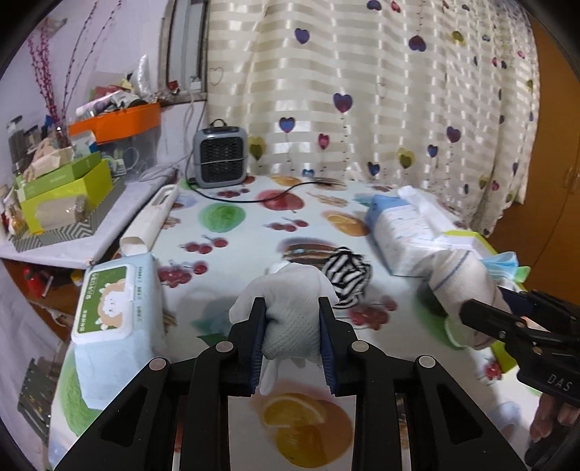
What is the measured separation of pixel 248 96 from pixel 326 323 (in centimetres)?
60.2

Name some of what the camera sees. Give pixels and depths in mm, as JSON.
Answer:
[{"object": "white glove", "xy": [290, 308], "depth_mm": 104}, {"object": "fruit-print tablecloth", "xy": [254, 232], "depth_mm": 343}, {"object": "black-and-white striped sock", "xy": [346, 277], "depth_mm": 239}, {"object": "small grey heater", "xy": [220, 156], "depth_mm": 423}, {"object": "heart curtain", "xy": [362, 91], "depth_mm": 512}]

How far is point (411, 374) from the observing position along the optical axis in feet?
0.201

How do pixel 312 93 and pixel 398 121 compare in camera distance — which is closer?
pixel 312 93

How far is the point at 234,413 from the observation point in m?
0.143

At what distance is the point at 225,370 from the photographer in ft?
0.226

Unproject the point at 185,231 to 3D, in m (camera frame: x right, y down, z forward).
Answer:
(-0.167, -0.024, 0.331)

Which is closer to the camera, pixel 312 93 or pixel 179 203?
pixel 179 203

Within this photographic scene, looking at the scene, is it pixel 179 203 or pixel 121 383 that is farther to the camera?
pixel 179 203

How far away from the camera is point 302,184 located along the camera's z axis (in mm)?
510

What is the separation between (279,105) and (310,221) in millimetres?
361

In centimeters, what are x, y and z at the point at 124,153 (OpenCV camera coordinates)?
(-45.8, -25.7, 45.4)

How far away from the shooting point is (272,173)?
626 millimetres

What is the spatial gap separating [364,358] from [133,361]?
0.154 meters

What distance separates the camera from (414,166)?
0.659 metres

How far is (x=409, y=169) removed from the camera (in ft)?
2.224

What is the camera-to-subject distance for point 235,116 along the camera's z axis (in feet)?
1.646

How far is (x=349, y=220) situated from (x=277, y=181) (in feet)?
0.686
